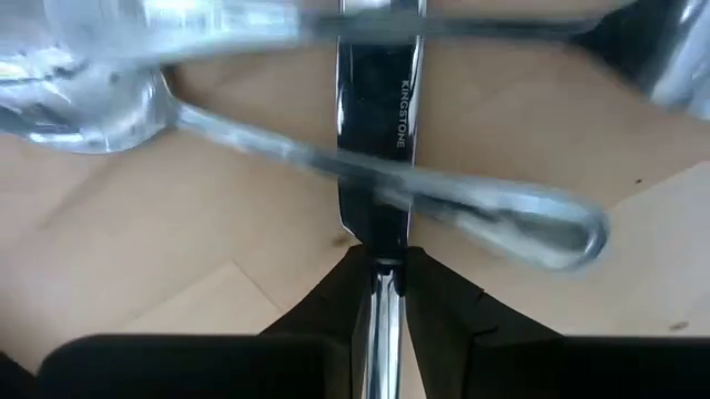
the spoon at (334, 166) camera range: 94 mm
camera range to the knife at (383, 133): 91 mm
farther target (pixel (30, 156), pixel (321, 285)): pixel (30, 156)
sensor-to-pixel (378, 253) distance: 102 mm
